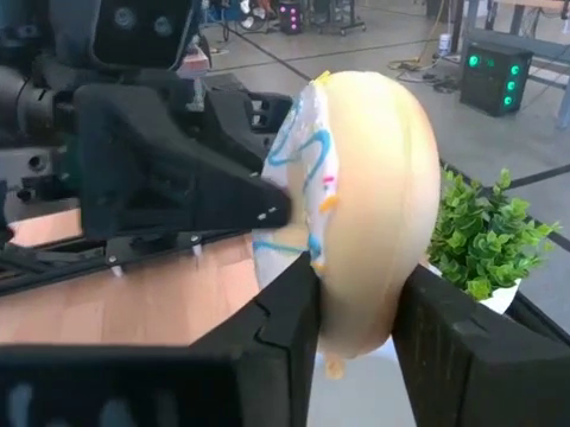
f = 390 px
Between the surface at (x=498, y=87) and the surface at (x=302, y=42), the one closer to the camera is the surface at (x=498, y=87).
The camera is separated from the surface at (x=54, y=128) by 15 centimeters.
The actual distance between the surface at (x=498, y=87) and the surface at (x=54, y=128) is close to 359 centimeters.
